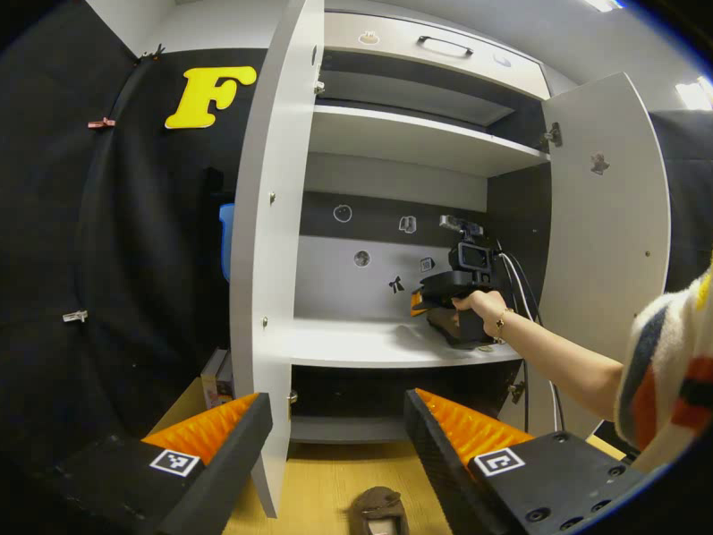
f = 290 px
(1) How much farther off is the shoe cabinet @ column 393, row 204 than the spot at column 304, row 60?
A: 205.1 cm
B: 97.0 cm
C: 433.5 cm
D: 45.9 cm
Solution: D
(2) How much farther off is the spot at column 158, row 411 than the spot at column 193, row 438?
A: 29.6 cm
B: 62.4 cm
Solution: B
(3) How much farther off is the spot at column 386, row 254 than the spot at column 308, row 89?
A: 41.5 cm
B: 26.8 cm
Solution: A
(4) Find the depth of the spot at column 135, row 124.
A: 56.3 cm
B: 95.9 cm
C: 33.0 cm
Solution: A
(5) Let me know the depth of the spot at column 105, row 300.
A: 23.3 cm
B: 37.7 cm
C: 61.0 cm
D: 14.4 cm
Solution: C
(6) What is the direct line distance between the spot at column 308, row 89 and the shoe cabinet @ column 393, row 204?
A: 68.1 cm
B: 43.2 cm
Solution: B
